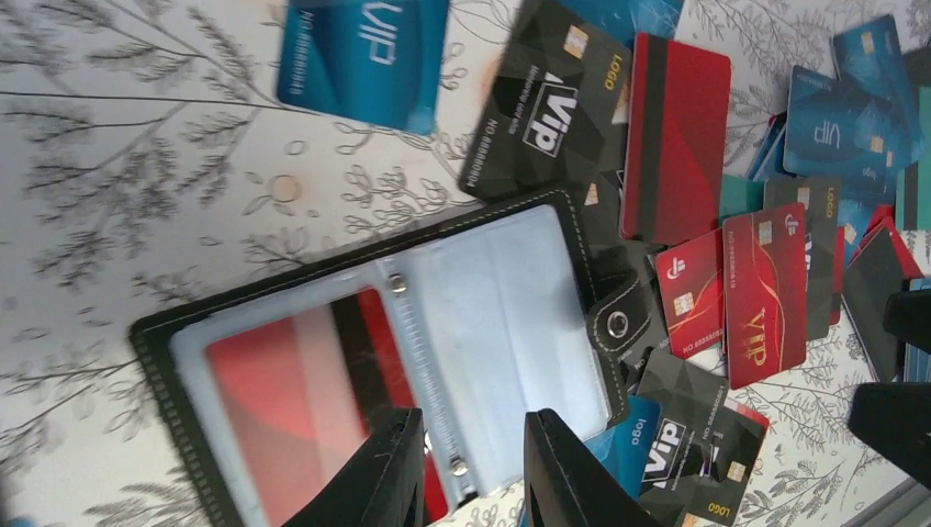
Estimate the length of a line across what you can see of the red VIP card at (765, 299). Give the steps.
Physical size ~ 8.4 cm
Endpoints: (763, 211), (768, 375)
Size in the image = sqrt((768 - 763)**2 + (375 - 211)**2) = 164 px
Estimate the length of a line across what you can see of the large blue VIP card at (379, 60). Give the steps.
Physical size ~ 5.3 cm
Endpoints: (282, 48), (439, 68)
Size in the image = sqrt((439 - 282)**2 + (68 - 48)**2) = 158 px
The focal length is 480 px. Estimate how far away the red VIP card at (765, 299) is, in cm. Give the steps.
Distance = focal length * physical size / size in the image = 480 * 8.4 / 164 = 24.6 cm
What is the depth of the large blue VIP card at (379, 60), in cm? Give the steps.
Distance = focal length * physical size / size in the image = 480 * 5.3 / 158 = 16.1 cm
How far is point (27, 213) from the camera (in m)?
0.128
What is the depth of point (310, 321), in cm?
14.5
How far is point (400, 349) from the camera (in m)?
0.159
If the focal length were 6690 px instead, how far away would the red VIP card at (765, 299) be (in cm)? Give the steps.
Distance = focal length * physical size / size in the image = 6690 * 8.4 / 164 = 342.7 cm
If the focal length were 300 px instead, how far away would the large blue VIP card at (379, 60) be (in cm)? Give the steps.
Distance = focal length * physical size / size in the image = 300 * 5.3 / 158 = 10.1 cm
